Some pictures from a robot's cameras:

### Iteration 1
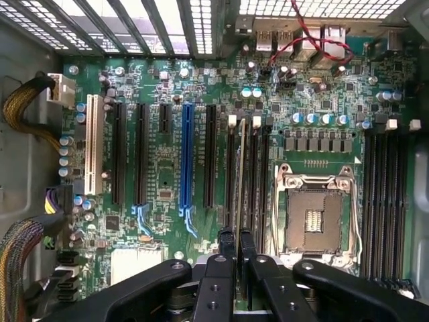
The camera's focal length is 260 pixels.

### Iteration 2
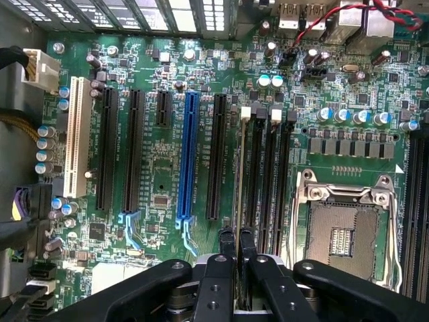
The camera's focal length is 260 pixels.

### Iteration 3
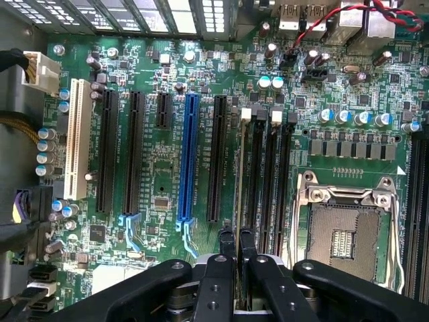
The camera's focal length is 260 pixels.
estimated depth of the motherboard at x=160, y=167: 19.7 cm.
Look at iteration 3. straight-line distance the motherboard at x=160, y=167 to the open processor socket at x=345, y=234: 14.3 cm.
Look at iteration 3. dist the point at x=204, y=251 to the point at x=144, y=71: 14.1 cm.
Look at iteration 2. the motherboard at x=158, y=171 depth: 19.7 cm.
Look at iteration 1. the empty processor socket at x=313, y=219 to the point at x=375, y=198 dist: 5.8 cm.
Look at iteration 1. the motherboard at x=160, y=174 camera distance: 23.8 cm.
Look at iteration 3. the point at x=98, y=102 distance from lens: 19.6 cm.
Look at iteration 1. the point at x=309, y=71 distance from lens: 23.7 cm.
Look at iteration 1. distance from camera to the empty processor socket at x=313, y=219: 23.6 cm.
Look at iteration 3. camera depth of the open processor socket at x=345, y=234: 18.9 cm.
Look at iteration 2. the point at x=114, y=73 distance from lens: 19.7 cm.
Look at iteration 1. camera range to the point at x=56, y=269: 22.9 cm.
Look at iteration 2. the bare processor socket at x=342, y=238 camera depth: 19.1 cm.
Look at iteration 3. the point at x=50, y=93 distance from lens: 19.4 cm.
